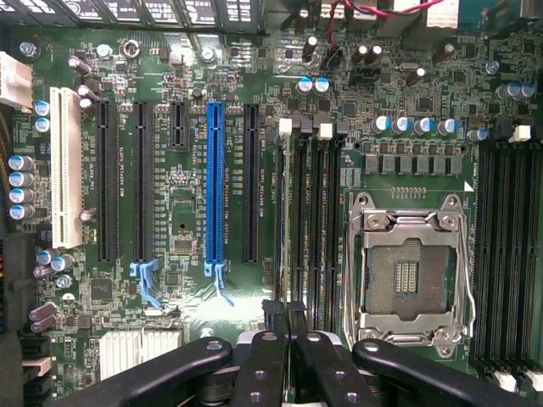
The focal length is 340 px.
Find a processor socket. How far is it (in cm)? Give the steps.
Position in the image: (411, 272)
Edges: (346, 273), (469, 276)
Span in the image = √((469 − 346)² + (276 − 273)²) = 123 px
Physical span ≈ 7.7 cm
Depth = focal length × physical span ÷ span in the image = 340 × 7.7 ÷ 123 = 21.3 cm
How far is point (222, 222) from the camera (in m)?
0.197
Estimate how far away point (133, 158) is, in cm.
19.4
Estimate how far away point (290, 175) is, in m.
0.198
